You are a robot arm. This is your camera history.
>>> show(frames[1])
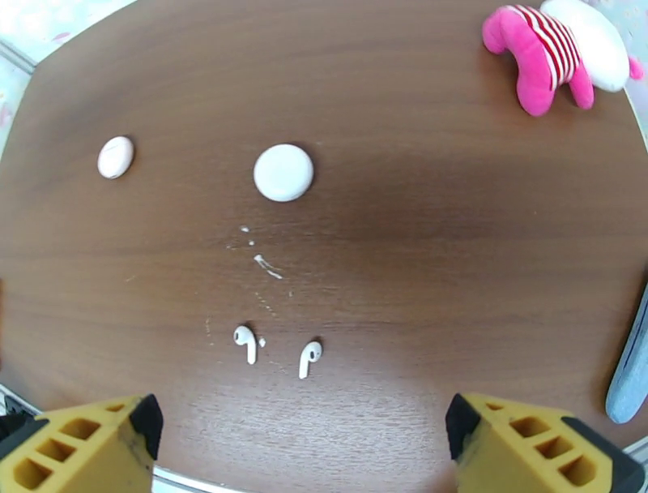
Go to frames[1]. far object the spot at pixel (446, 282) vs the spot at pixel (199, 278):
the spot at pixel (199, 278)
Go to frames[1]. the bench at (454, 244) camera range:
25.5cm
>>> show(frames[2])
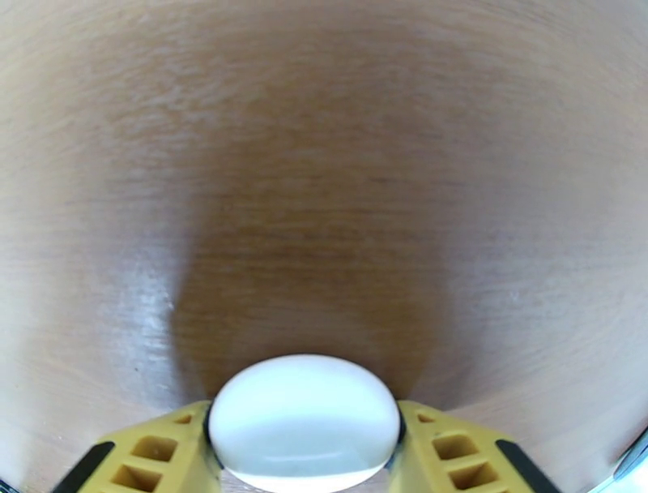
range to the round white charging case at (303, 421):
6.4cm
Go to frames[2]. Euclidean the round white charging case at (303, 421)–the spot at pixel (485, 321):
5.3cm
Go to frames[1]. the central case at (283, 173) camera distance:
27.5cm
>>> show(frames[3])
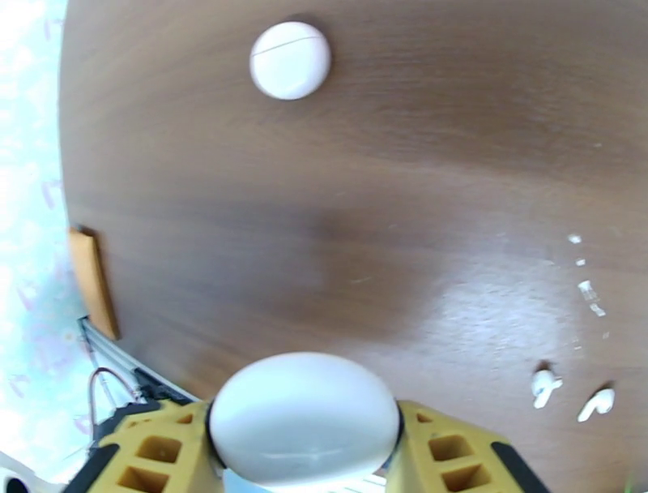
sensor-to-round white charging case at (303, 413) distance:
6.5cm
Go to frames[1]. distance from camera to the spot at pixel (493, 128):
26.2cm
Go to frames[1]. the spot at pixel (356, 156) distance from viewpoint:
28.5cm
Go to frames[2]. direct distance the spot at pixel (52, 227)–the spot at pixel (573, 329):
15.7cm
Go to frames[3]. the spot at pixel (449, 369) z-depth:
20.1cm
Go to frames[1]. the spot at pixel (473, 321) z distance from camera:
24.1cm
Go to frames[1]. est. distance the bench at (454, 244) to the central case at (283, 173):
14.9cm
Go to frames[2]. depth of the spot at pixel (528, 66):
5.4cm
